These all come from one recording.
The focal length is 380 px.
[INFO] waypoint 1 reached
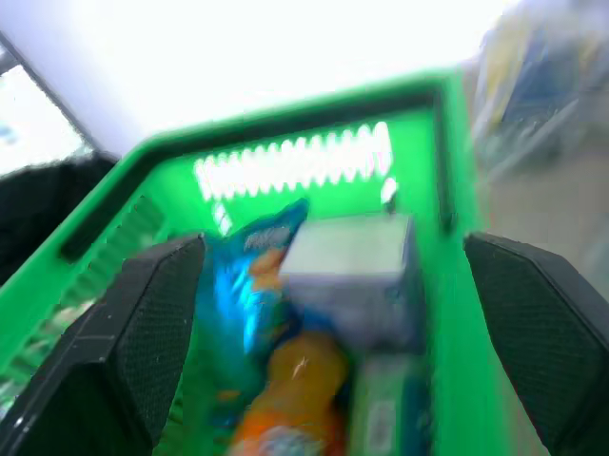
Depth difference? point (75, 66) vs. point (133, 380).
0.760 m
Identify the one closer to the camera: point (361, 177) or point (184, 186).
point (361, 177)
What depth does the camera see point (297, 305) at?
0.249 m
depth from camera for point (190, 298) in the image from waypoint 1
0.089 m
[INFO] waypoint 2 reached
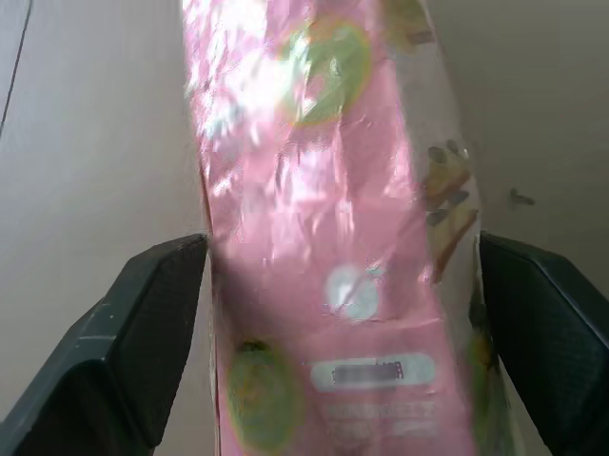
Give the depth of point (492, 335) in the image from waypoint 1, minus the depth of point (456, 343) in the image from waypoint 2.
0.023 m
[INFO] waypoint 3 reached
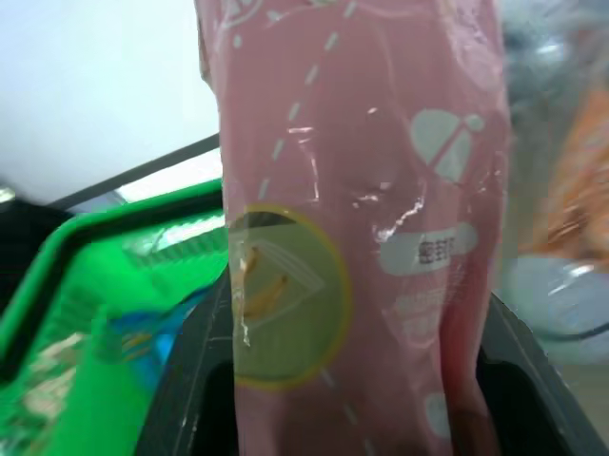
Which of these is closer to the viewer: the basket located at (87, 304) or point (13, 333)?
point (13, 333)
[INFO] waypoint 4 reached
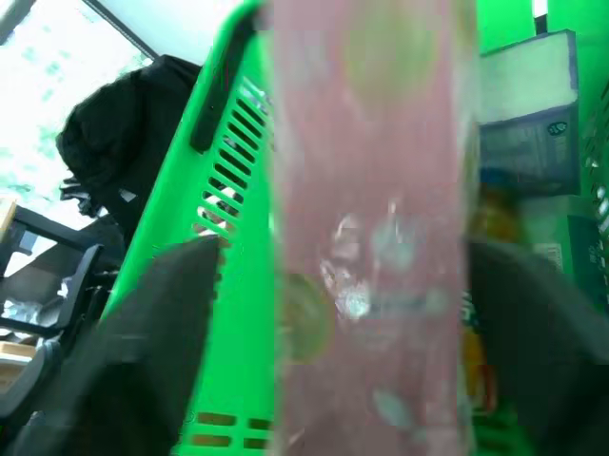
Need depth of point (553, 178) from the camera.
0.238 m
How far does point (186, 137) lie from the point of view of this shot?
0.293 m
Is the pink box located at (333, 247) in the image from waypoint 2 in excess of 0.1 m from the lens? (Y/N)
N
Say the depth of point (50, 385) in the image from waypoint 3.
0.319 m
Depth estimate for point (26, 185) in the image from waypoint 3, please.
0.850 m
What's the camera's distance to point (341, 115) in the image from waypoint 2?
0.074 m
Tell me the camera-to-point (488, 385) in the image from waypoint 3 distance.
0.064 m
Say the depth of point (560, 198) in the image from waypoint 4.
0.246 m
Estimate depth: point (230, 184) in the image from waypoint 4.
0.317 m
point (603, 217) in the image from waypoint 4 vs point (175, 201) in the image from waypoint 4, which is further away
point (175, 201) in the image from waypoint 4
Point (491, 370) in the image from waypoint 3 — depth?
0.063 m
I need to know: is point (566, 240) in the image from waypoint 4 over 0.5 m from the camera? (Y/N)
N
